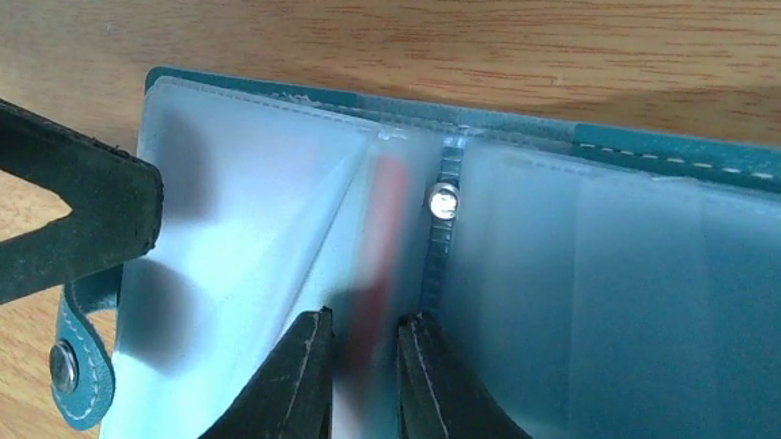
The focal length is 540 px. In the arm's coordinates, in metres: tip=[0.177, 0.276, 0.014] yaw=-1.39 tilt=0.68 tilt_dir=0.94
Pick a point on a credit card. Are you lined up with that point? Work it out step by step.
Credit card: at (377, 264)
Going straight down, the gripper lands at: (365, 340)
Gap right in the picture ≈ 0.005 m
Gap up in the picture ≈ 0.015 m
Picture right, in the arm's axes = (cos(yaw), sin(yaw)) = (cos(-1.39), sin(-1.39)) = (0.180, -0.984)
Picture up, in the arm's axes = (-sin(yaw), cos(yaw)) = (0.984, 0.180)
Move = gap right × picture right + gap up × picture up = 0.005 × (0.180, -0.984) + 0.015 × (0.984, 0.180) = (0.016, -0.002) m
New position = tip + move = (0.177, 0.276) + (0.016, -0.002) = (0.193, 0.274) m
Distance to move = √(0.016² + (-0.002)²) = 0.016 m
Lined up (within 0.02 m)? 0.016 < 0.02, so yes
